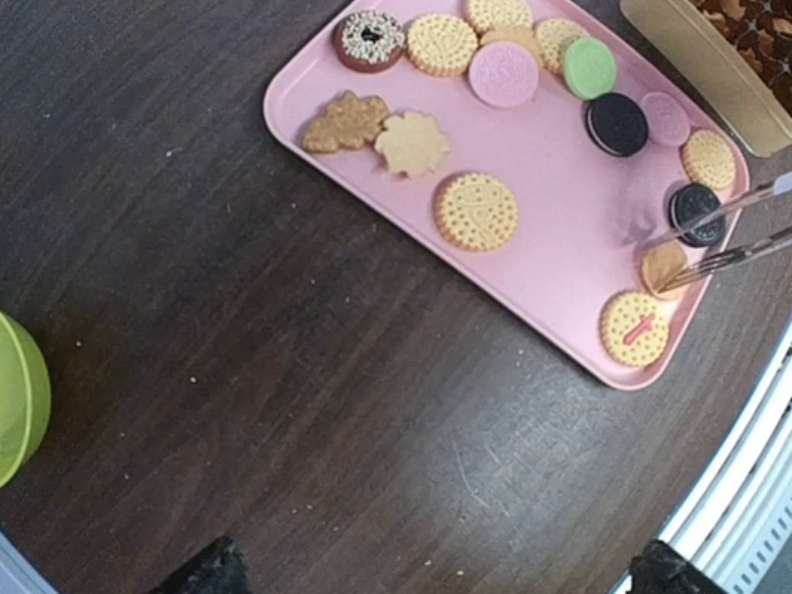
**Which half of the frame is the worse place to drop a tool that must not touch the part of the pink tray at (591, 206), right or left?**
right

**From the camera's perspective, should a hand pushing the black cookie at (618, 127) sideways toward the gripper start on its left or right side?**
right

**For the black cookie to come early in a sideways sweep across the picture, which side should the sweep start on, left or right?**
right

